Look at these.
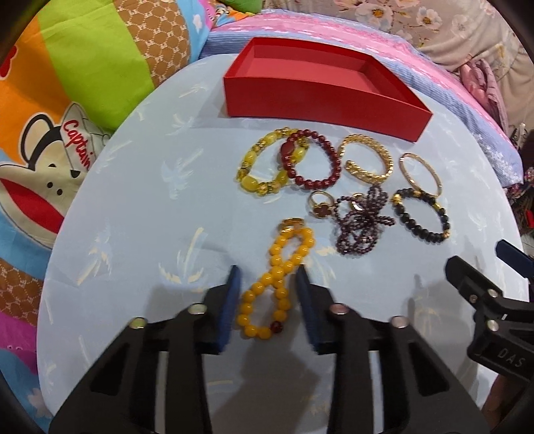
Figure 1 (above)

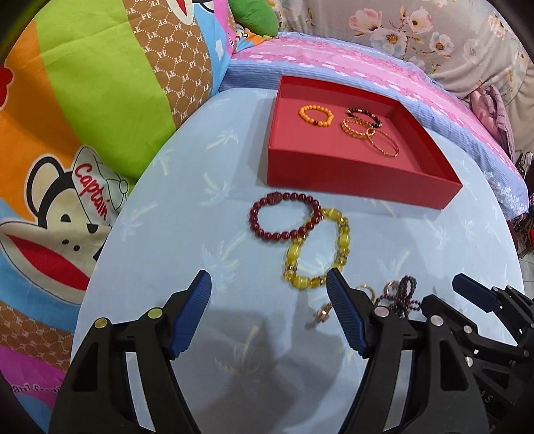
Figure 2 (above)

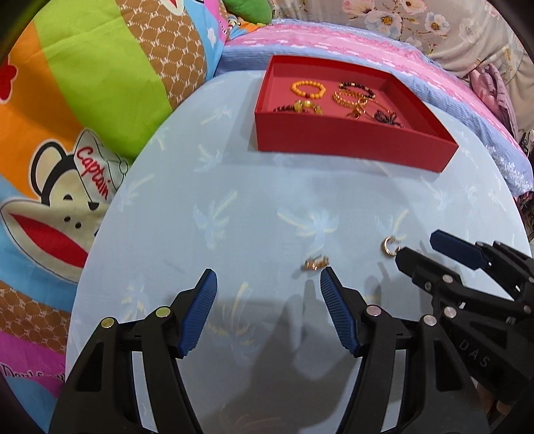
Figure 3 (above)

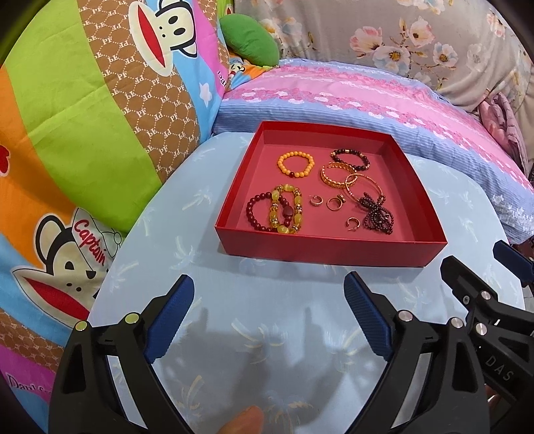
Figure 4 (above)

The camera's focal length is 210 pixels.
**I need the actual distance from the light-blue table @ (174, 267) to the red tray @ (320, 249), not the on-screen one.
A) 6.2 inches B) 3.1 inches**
A

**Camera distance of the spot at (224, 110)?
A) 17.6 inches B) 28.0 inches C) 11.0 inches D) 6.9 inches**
A

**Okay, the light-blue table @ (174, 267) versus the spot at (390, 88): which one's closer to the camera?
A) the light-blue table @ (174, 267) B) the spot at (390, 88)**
A

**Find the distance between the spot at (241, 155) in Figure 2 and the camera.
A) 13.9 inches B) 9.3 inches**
B

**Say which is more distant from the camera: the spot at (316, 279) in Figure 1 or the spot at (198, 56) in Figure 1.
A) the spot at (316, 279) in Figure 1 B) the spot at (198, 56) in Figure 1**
B

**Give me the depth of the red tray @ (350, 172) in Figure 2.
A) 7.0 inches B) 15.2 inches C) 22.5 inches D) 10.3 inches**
A

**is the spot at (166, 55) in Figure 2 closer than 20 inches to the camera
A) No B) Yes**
B

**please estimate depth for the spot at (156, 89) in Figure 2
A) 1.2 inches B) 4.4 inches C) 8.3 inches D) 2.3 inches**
C

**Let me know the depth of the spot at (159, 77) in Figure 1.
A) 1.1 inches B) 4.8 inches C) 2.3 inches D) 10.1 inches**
D

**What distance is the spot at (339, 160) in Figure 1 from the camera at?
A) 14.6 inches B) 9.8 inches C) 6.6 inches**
C

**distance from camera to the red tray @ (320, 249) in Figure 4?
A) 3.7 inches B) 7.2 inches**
B

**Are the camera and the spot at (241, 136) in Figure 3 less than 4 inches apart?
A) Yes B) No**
B

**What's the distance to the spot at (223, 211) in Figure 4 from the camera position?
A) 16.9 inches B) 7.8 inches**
B

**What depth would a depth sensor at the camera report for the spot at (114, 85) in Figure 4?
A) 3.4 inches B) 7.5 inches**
B

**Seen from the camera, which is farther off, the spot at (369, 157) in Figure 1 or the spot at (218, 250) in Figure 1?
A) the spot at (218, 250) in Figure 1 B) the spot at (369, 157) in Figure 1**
B

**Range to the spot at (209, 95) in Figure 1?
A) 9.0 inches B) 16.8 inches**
A

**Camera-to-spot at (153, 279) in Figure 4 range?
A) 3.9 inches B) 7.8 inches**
B

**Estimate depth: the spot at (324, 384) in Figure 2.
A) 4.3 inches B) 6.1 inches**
A

